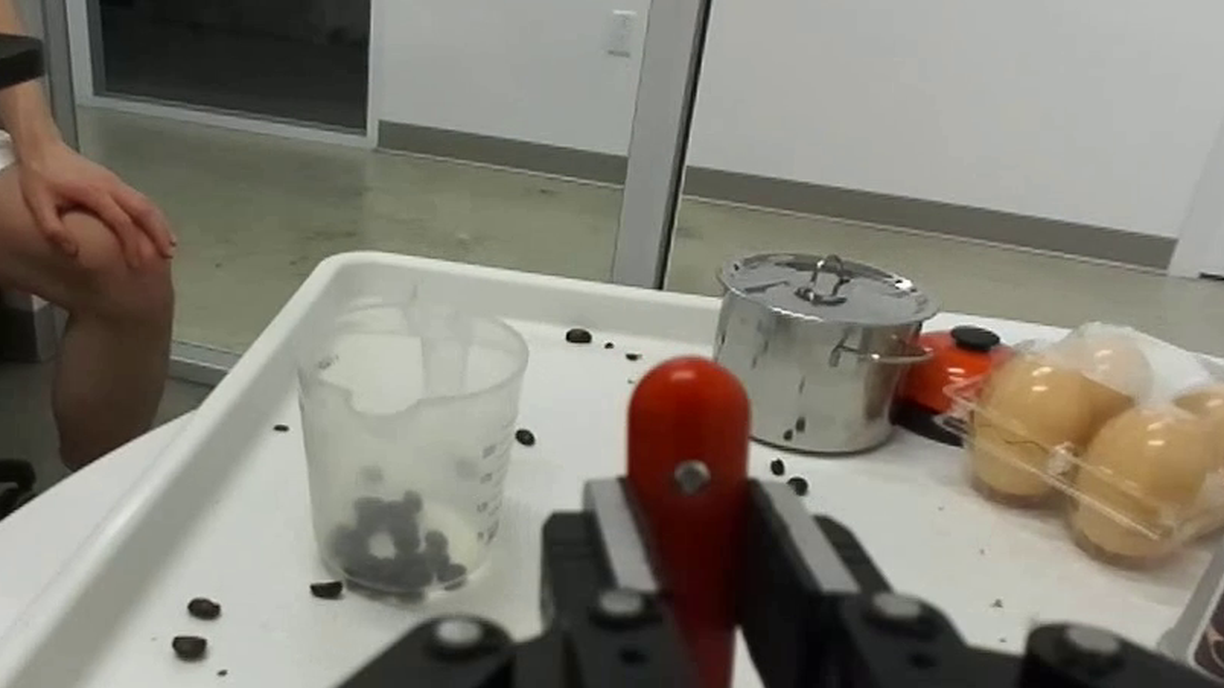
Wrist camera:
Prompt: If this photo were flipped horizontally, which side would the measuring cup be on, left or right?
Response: right

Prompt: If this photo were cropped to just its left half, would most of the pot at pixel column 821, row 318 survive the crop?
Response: no

